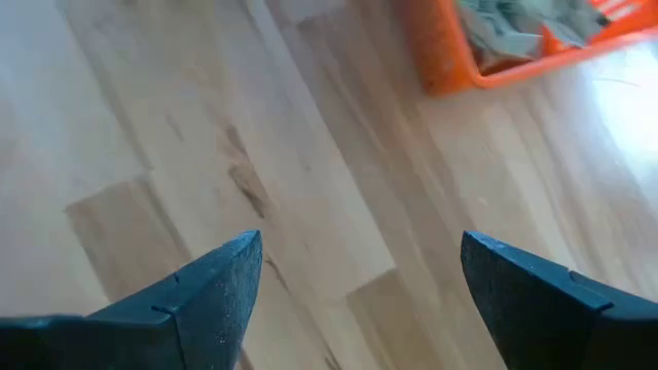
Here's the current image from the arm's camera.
[INFO] side offset from the fingertips to the orange basket at column 437, row 41 (millimetres; positive means right): 38
[INFO] end effector to the orange basket at column 437, row 41 axial (millimetres): 75
[INFO] in-hand camera vertical offset from the tool axis to the orange basket at column 437, row 41 (millimetres; use signs: + is down): -64
